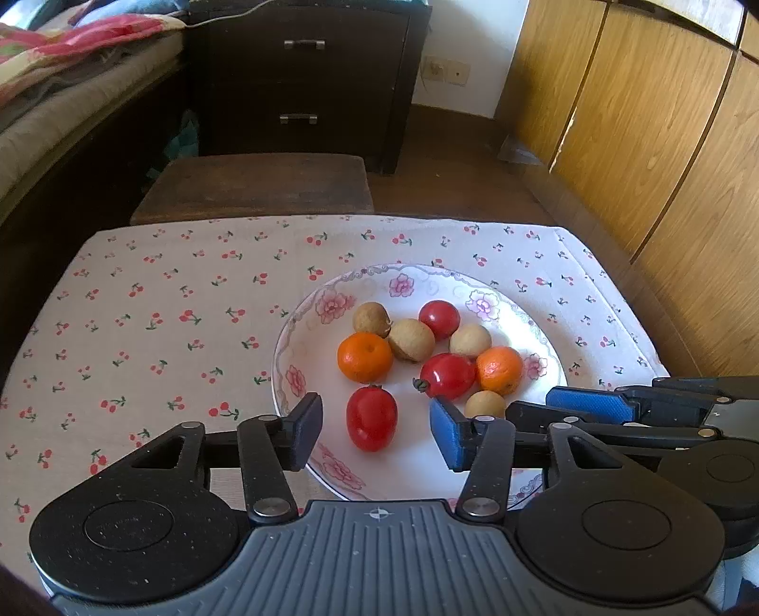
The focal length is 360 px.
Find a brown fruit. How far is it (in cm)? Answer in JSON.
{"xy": [412, 340], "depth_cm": 22.0}
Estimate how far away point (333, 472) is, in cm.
15.8
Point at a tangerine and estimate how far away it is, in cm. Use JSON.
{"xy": [365, 356], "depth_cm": 20.6}
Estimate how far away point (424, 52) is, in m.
0.952
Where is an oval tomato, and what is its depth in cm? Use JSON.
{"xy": [373, 409], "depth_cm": 18.3}
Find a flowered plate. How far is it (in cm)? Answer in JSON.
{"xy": [409, 469], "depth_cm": 18.6}
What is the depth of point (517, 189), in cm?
102.8
